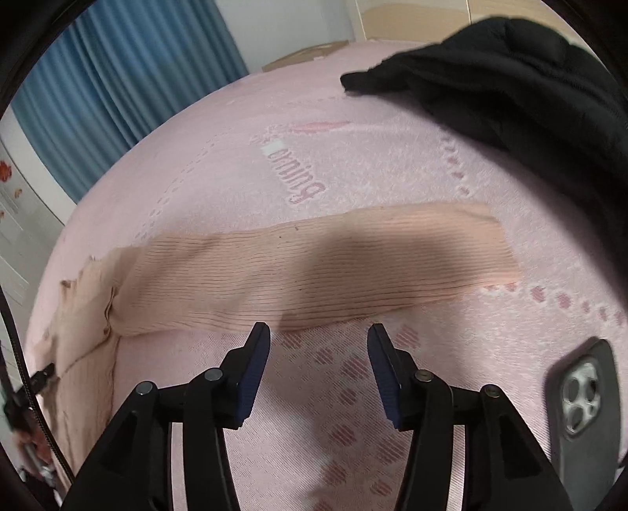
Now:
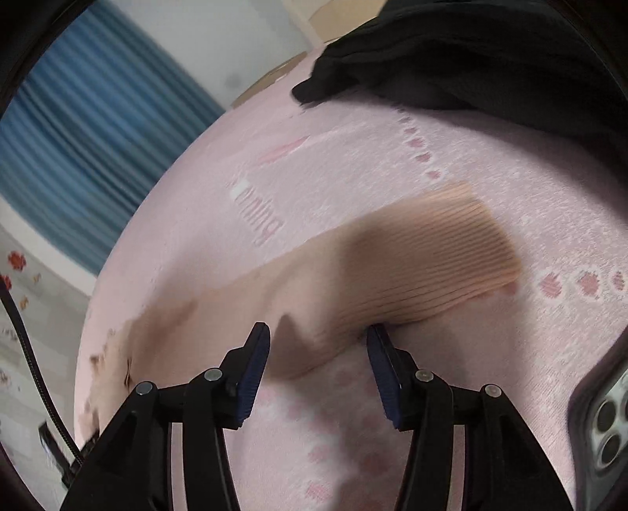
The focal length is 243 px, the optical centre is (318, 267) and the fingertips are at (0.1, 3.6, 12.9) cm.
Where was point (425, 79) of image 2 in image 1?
[479, 115]
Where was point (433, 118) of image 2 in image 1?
[470, 145]
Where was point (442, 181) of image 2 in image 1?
[470, 198]
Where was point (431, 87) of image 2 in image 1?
[481, 123]
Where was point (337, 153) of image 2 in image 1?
[381, 147]
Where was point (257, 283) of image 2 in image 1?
[288, 239]
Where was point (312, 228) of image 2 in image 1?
[356, 201]
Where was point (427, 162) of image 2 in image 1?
[460, 180]
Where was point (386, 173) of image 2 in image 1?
[425, 176]
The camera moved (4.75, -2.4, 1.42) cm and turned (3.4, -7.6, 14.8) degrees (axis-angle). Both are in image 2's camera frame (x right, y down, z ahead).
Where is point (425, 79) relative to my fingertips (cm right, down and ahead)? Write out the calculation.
Match in image 1: (479, 115)
Lens distortion: too large to triangulate
Depth by eye ≈ 14.3 cm
Right of the camera ≈ 9.0 cm
Down from the camera ≈ -15.8 cm
From the fingertips = (right, down, depth) − fingertips = (9.0, -15.8, 14.3) − (0.1, 3.6, 12.9) = (8.9, -19.4, 1.4) cm
Would the fingertips close on that exact spot? no
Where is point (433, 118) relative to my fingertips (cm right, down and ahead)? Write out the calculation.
Match in image 1: (470, 145)
Lens distortion: too large to triangulate
Depth by eye ≈ 18.0 cm
Right of the camera ≈ 11.0 cm
Down from the camera ≈ -14.2 cm
From the fingertips = (right, down, depth) − fingertips = (11.0, -14.2, 18.0) − (0.1, 3.6, 12.9) = (10.9, -17.8, 5.1) cm
Would the fingertips close on that exact spot? no
